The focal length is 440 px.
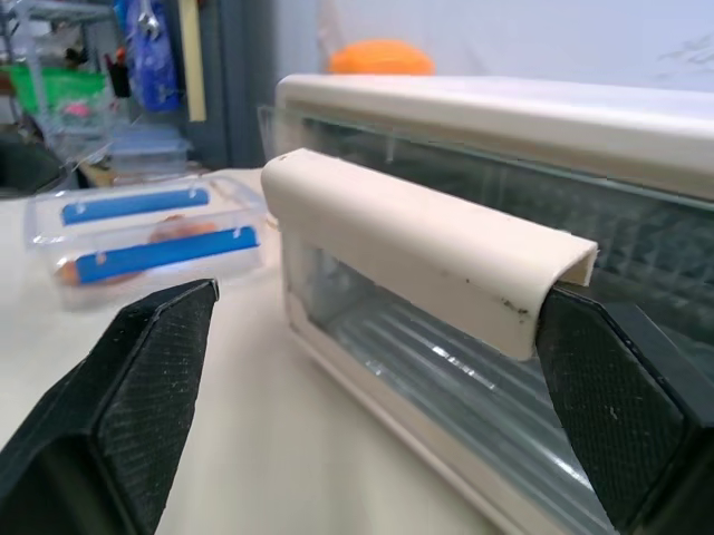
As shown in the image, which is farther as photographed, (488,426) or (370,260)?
(488,426)

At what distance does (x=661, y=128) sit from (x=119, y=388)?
0.132 meters

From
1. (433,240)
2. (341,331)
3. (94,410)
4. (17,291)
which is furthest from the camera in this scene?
(17,291)

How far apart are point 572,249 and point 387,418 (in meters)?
0.160

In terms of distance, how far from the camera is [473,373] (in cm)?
25.8

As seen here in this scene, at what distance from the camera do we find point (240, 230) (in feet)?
1.332

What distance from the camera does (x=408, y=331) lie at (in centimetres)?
29.6

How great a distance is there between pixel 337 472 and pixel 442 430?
0.063 metres

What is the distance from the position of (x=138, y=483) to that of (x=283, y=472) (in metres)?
0.186

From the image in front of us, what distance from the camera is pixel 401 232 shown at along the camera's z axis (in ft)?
0.392

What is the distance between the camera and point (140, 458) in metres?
0.065

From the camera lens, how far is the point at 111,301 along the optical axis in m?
0.374

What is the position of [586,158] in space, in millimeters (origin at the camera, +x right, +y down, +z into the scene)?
(69, -32, 128)

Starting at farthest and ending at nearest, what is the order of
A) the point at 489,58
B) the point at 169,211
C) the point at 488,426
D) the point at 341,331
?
the point at 489,58, the point at 169,211, the point at 341,331, the point at 488,426

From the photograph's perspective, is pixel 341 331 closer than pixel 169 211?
Yes

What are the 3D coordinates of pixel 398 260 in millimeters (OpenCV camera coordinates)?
(13, -2, 122)

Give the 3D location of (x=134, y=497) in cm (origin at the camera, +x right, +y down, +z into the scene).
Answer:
(-3.1, 3.3, 6.3)

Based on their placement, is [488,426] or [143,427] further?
[488,426]

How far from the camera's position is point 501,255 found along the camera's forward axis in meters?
0.096

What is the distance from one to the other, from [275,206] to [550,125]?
103mm

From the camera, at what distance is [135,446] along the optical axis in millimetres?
63

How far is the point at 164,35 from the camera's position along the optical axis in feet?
3.448

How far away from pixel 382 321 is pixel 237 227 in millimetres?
177
